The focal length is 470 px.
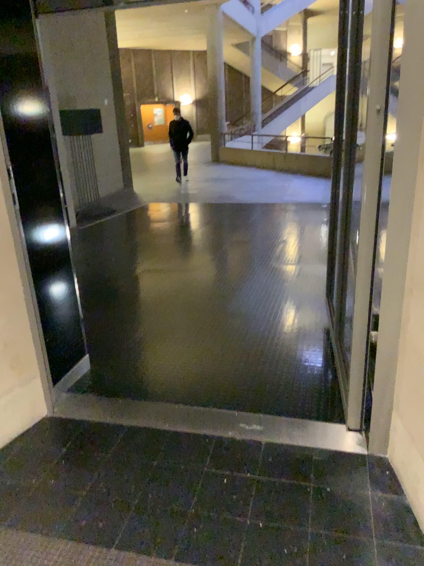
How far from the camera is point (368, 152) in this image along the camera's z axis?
153cm

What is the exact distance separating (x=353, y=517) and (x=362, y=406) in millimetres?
457

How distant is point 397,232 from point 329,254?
3.18 feet

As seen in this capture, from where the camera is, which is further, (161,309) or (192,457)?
(161,309)

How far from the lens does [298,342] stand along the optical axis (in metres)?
2.77

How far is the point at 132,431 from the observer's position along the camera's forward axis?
6.59 feet

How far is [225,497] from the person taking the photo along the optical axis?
1.64 m

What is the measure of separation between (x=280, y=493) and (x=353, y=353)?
59 cm

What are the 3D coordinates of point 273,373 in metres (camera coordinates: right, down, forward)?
(0.33, 0.51, 2.45)

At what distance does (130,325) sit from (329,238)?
1.43m

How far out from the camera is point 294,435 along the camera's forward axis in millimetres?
1942

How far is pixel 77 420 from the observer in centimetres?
209

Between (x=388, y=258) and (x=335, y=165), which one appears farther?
(x=335, y=165)

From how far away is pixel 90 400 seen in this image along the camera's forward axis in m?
2.24

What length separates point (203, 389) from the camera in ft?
7.64

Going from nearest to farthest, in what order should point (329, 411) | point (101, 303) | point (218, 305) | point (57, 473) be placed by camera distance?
1. point (57, 473)
2. point (329, 411)
3. point (101, 303)
4. point (218, 305)

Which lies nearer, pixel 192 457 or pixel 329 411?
pixel 192 457

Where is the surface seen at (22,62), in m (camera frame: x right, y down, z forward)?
(-0.77, -0.87, 1.90)

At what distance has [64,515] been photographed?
160 centimetres

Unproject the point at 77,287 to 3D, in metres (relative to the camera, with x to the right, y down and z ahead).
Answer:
(-0.71, 0.06, 2.48)

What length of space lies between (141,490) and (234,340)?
1.27m

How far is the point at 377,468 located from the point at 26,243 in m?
1.66

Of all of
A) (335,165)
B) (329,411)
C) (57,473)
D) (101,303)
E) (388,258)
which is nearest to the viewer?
(388,258)
